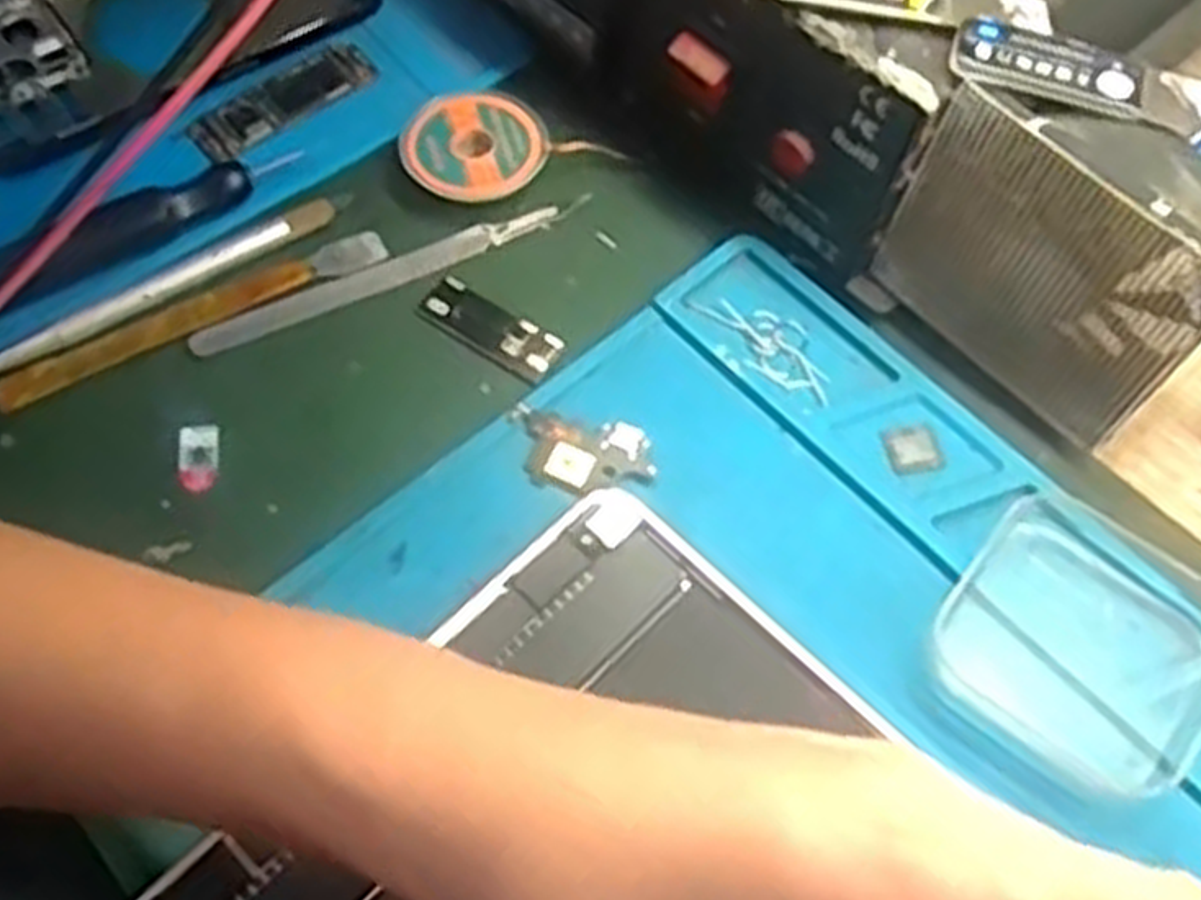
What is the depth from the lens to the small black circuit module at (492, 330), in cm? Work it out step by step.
Edge pixels: (427, 291), (554, 367)
Real size parallel to the image plane ≈ 4.3 cm
Size in the image = √((554 − 427)² + (367 − 291)²) = 148 px
Focal length ≈ 1300 px
Distance = focal length × real size / size in the image = 1300 × 4.3 / 148 = 37.8 cm
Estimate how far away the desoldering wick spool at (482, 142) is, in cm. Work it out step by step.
Edge pixels: (396, 146), (550, 146)
Real size parallel to the image plane ≈ 4.9 cm
Size in the image = 550 − 396 = 154 px
Distance = focal length × real size / size in the image = 1300 × 4.9 / 154 = 41.4 cm
